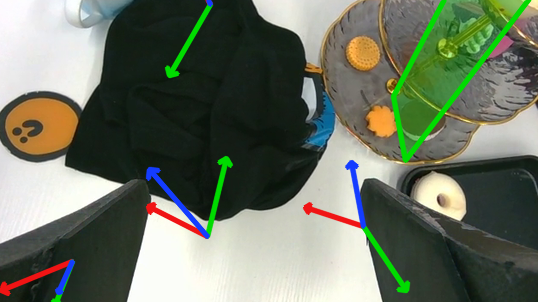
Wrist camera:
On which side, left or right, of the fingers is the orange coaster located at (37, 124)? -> left
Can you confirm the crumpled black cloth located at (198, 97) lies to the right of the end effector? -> Nope.
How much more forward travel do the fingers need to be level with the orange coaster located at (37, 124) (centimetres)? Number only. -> 19.8
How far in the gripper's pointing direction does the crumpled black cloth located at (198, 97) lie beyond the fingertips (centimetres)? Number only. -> 21.0
